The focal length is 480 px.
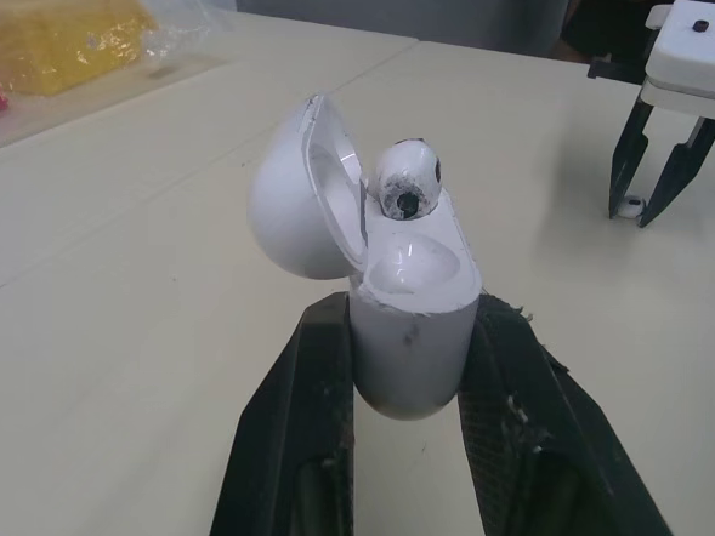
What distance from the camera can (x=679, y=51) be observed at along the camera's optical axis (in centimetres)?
19.1

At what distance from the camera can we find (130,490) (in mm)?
161

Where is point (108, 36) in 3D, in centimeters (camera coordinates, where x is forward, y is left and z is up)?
(46.2, 24.2, 22.5)

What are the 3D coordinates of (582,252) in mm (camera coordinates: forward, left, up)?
(263, -125, 8)

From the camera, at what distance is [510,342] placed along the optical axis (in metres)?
0.07

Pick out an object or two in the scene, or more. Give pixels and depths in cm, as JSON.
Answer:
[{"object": "white earbud case", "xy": [407, 295], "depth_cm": 6.9}]

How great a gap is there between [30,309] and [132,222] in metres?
0.08

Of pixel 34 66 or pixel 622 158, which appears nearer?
pixel 622 158

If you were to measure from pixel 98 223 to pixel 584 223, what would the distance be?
28.9 centimetres

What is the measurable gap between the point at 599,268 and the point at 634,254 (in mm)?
28

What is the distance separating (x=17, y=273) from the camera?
9.76 inches

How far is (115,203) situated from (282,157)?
0.27 m

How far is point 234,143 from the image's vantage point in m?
0.37

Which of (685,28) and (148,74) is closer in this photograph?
(685,28)

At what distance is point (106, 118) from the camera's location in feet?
1.34

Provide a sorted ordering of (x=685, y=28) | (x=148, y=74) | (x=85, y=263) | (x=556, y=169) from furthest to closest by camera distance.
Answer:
(x=148, y=74) > (x=556, y=169) > (x=85, y=263) > (x=685, y=28)

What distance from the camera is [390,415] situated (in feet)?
0.27

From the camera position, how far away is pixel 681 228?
11.04 inches
